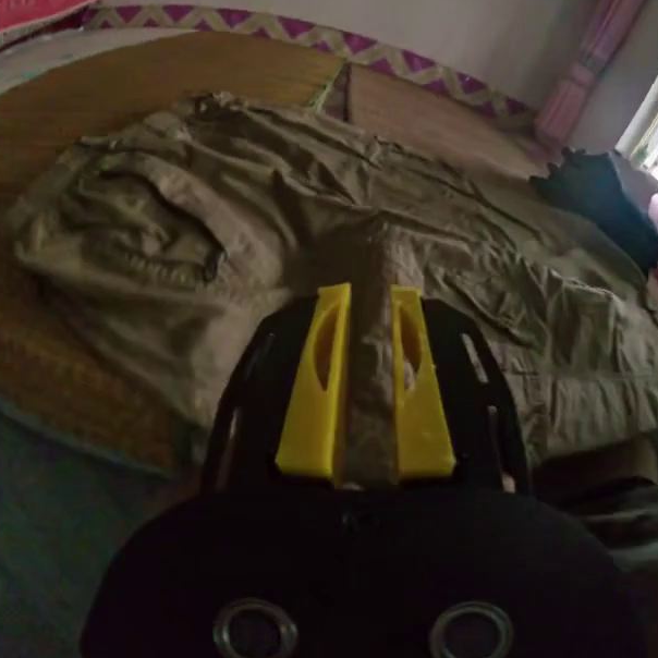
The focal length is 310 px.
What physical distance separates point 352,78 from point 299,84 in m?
0.45

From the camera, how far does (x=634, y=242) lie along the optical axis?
0.54m

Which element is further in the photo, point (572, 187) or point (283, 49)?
point (283, 49)

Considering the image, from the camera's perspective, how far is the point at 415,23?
46.73 inches

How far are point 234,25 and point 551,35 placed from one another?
2.12 meters

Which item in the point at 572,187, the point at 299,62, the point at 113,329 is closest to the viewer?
the point at 113,329

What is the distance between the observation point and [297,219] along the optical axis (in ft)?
1.11

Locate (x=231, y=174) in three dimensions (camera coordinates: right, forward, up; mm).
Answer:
(-127, 342, 185)

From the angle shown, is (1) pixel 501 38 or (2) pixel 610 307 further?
(1) pixel 501 38

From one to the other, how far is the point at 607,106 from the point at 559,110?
342mm

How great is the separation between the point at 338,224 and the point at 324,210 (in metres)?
0.03

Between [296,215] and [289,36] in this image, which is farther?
[289,36]

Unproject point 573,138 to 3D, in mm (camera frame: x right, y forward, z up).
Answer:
(1585, 1325, 1217)

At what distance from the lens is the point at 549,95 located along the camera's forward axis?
55.77 inches

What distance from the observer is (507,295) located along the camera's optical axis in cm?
33.2

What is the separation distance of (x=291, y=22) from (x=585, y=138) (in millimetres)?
1999

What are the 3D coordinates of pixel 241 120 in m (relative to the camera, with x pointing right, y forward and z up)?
(-0.149, 0.401, 0.316)

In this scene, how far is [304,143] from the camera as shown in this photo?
0.41 m

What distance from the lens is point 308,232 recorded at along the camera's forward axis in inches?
13.16

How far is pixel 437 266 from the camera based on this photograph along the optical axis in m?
0.32

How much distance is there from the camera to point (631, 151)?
101.5 centimetres

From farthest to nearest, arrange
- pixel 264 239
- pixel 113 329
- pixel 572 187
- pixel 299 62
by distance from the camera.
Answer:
pixel 299 62 → pixel 572 187 → pixel 264 239 → pixel 113 329

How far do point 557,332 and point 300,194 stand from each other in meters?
0.38
